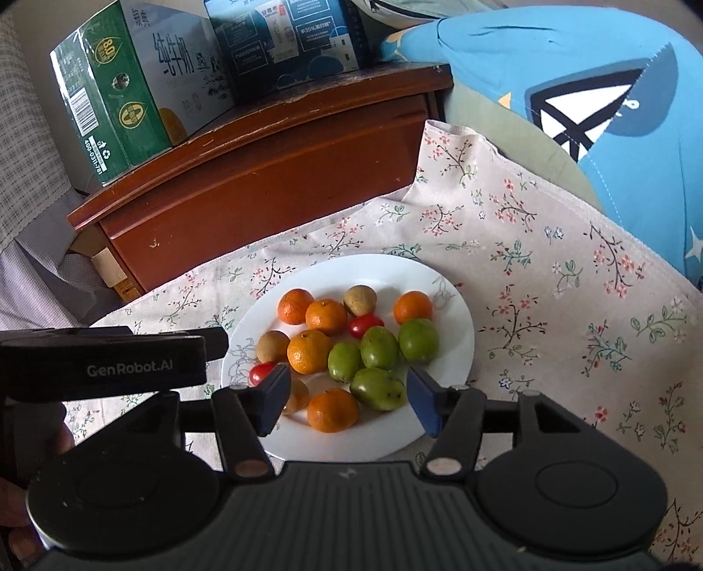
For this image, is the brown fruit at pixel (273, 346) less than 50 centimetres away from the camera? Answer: yes
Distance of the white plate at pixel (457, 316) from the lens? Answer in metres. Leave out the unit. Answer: 0.240
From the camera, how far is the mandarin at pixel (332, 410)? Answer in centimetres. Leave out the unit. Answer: 19.3
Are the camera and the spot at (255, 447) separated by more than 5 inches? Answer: no
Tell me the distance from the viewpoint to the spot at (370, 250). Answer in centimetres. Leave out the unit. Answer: 34.4
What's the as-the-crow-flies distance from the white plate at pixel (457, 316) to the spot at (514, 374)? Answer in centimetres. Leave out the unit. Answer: 6.3
